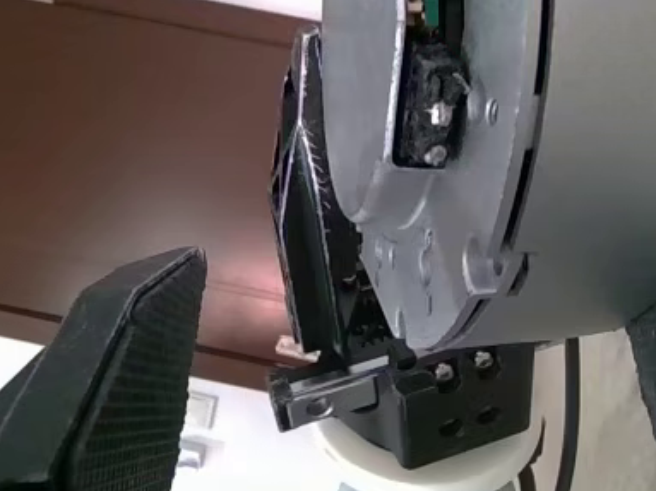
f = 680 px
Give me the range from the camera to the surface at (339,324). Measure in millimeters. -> 163
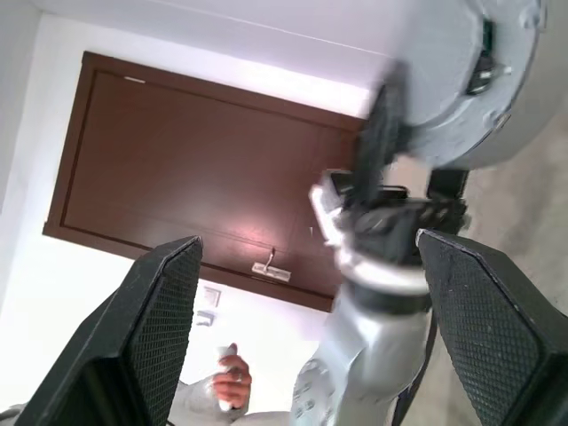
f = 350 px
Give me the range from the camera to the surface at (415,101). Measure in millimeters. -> 144
